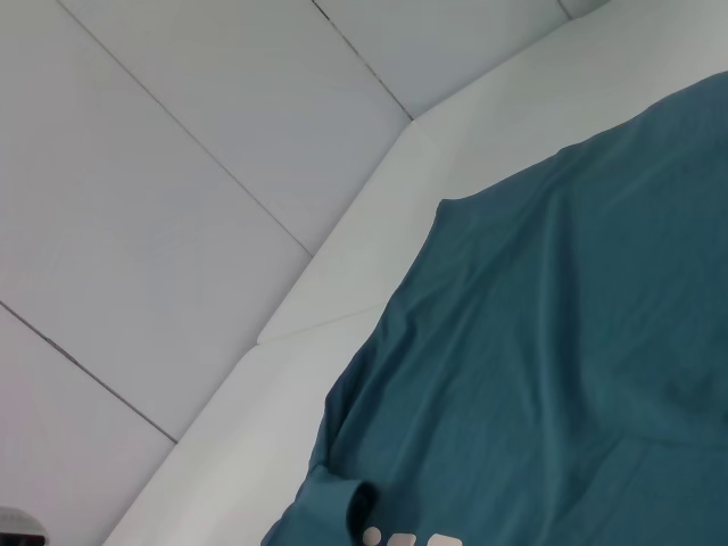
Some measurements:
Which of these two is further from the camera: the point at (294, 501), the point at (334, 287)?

The point at (334, 287)

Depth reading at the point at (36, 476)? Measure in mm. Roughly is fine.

885 millimetres

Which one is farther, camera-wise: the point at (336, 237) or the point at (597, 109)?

The point at (336, 237)

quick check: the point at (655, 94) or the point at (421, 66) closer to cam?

The point at (655, 94)

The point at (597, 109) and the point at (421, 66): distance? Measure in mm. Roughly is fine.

564 millimetres

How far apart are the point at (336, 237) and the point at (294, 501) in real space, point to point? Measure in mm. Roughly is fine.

612 millimetres

